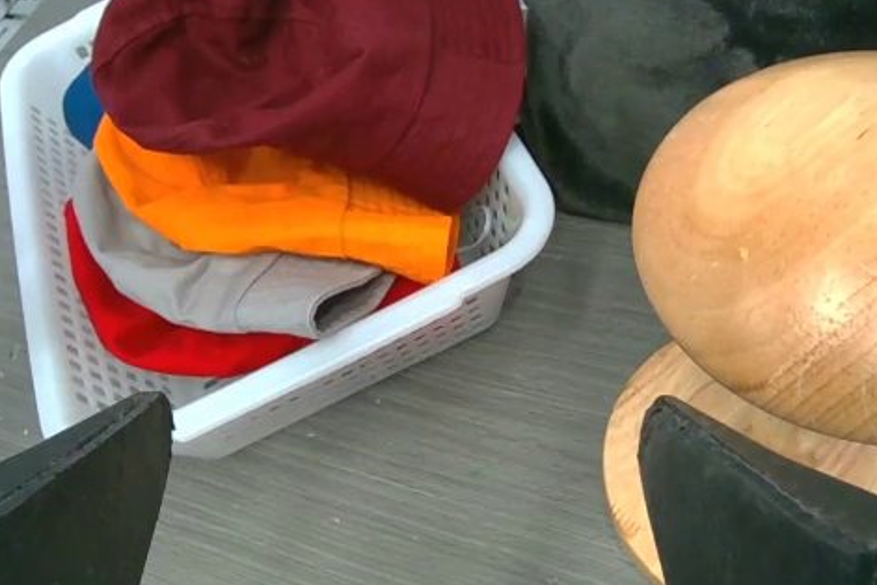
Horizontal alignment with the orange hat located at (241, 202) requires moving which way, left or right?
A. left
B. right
A
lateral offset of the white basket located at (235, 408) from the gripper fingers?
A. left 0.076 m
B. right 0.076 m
A
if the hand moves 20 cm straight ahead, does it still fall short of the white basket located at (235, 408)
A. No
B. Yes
A
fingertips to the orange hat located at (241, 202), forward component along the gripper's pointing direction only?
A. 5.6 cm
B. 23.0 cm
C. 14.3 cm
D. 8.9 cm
B
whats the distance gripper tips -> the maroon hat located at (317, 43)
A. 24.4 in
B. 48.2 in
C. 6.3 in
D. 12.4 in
D
